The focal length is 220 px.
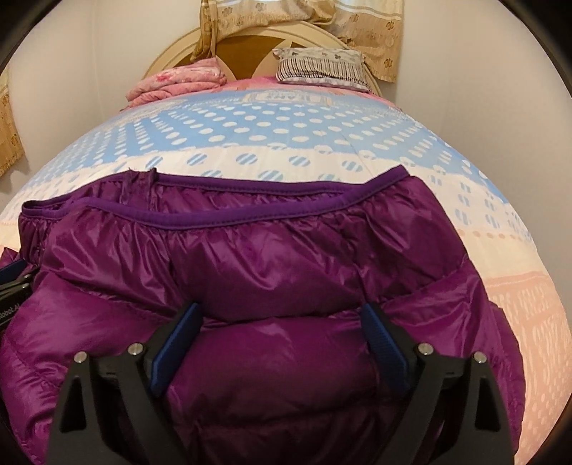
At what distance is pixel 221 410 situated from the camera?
0.069 meters

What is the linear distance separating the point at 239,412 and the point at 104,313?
0.096 meters

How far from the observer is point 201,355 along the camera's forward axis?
0.085 metres

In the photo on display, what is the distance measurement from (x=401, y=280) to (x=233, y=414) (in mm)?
118

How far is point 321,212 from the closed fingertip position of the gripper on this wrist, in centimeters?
6.2

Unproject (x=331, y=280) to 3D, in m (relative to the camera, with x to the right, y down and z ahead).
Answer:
(0.028, 0.020, 0.118)

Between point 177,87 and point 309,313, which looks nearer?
point 309,313

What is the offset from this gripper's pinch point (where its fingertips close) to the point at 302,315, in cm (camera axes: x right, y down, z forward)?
(1.1, 0.3, -1.3)

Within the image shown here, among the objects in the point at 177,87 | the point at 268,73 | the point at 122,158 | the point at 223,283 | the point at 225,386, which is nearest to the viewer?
the point at 225,386

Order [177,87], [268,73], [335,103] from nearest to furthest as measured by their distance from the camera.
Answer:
[335,103] → [177,87] → [268,73]

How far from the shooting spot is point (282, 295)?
11.4 centimetres

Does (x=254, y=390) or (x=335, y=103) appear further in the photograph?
(x=335, y=103)

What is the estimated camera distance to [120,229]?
0.419ft

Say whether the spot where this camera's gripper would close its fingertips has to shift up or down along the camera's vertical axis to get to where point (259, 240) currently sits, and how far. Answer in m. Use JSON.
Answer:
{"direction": "up", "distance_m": 0.039}

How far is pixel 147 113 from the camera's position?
2.036 feet

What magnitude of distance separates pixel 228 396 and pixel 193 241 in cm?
8.4

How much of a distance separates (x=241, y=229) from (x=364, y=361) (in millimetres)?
98

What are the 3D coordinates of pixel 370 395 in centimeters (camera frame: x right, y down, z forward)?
(4.3, 7.2, 8.0)

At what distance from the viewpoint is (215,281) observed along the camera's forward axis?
0.114m

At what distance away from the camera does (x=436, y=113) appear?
1.215 m

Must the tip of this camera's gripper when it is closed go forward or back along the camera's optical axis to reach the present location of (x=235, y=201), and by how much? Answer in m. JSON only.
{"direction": "forward", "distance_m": 0.030}

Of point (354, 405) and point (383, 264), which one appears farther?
point (383, 264)

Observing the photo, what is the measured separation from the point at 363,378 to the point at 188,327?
0.085 m

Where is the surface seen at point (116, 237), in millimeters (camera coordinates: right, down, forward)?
(-117, -5, 124)

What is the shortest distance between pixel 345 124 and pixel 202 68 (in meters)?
1.062

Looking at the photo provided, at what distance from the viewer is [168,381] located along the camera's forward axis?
2.55 inches

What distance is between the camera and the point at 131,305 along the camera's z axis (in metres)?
0.110
